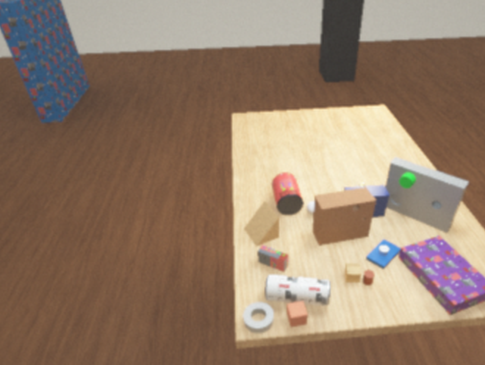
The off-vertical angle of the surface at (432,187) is 0 degrees.
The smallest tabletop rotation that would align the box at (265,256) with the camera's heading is 56 degrees.
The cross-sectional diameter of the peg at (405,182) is 34mm.
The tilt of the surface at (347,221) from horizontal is 90 degrees.
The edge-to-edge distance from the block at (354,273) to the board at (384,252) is 47mm.
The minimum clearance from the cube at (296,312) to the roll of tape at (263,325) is 28mm.
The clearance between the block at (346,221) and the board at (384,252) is 36mm.
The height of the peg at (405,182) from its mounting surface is 21mm.
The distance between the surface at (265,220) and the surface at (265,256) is 112mm.
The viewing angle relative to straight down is 56 degrees.
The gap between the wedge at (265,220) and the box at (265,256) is 36mm.
